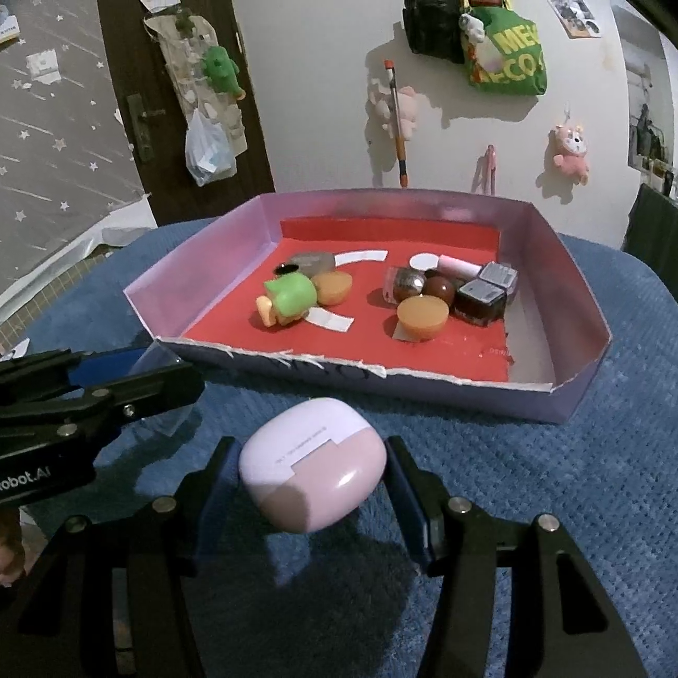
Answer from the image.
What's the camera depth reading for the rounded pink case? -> 0.100 m
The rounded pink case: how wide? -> 0.049 m
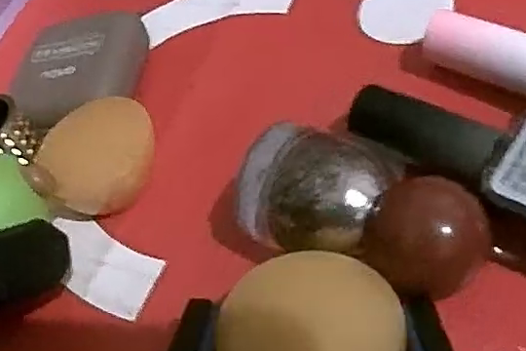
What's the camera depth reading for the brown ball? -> 0.118 m
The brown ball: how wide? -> 0.025 m
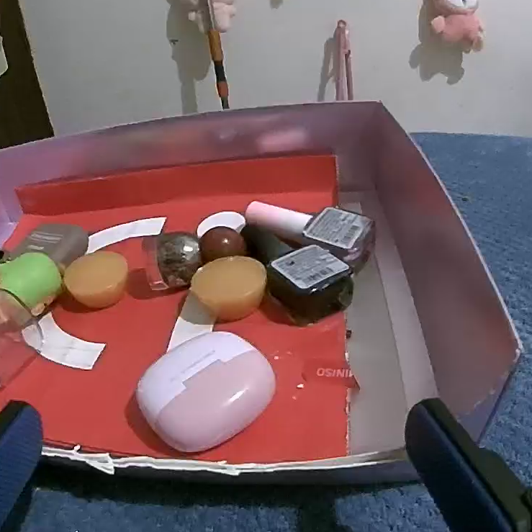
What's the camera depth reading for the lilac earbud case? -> 0.156 m
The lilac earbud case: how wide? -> 0.050 m
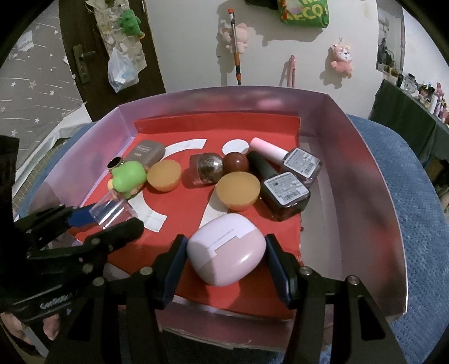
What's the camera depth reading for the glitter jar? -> 0.160 m
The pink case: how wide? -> 0.049 m
